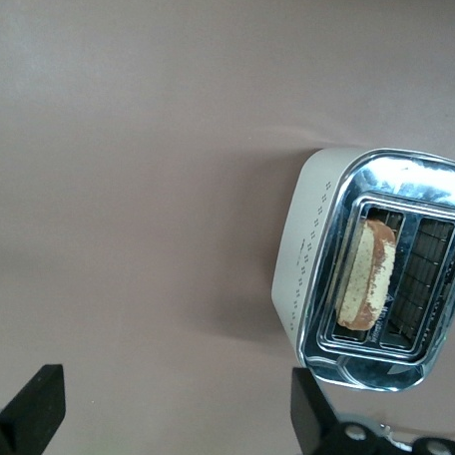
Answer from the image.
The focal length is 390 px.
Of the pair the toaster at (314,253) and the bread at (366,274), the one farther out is the toaster.
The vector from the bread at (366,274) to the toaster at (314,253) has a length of 6.2 cm.
